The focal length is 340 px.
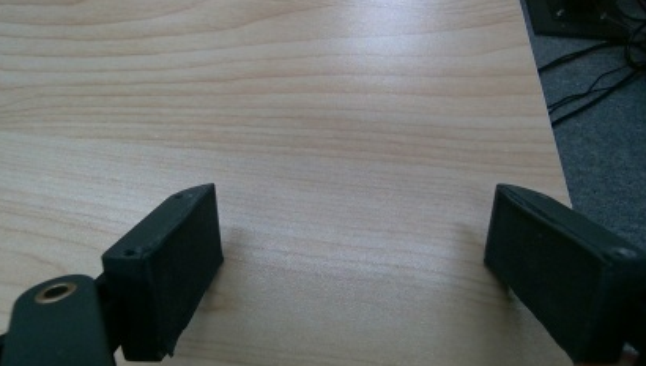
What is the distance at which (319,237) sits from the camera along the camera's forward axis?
0.105m

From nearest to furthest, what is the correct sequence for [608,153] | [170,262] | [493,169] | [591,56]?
1. [170,262]
2. [493,169]
3. [608,153]
4. [591,56]

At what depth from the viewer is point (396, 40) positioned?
0.148 metres

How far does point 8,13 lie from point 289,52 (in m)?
0.133

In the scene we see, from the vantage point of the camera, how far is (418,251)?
103mm

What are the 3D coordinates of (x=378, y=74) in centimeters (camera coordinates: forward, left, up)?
(13.8, -2.3, 4.3)

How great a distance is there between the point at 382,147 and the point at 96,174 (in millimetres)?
99

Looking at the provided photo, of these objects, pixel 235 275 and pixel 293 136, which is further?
pixel 293 136

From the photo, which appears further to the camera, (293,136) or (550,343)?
(293,136)

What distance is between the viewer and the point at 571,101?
0.978 m

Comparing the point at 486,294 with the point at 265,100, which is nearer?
the point at 486,294

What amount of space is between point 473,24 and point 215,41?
4.52 inches

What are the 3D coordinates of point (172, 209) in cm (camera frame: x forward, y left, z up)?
(7.5, 3.3, -0.6)

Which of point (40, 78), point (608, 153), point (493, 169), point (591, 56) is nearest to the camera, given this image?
point (493, 169)

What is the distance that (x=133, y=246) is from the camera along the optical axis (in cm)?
6.2

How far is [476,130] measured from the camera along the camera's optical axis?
124 millimetres

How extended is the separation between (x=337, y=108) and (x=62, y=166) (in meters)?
0.099

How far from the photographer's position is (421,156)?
119 millimetres

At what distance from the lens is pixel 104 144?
0.123 metres

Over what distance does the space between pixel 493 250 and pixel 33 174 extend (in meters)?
0.148

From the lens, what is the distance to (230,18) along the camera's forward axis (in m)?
0.156

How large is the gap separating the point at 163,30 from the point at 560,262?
16.8 centimetres

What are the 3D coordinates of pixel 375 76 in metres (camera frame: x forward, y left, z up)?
(0.137, -0.021, 0.043)
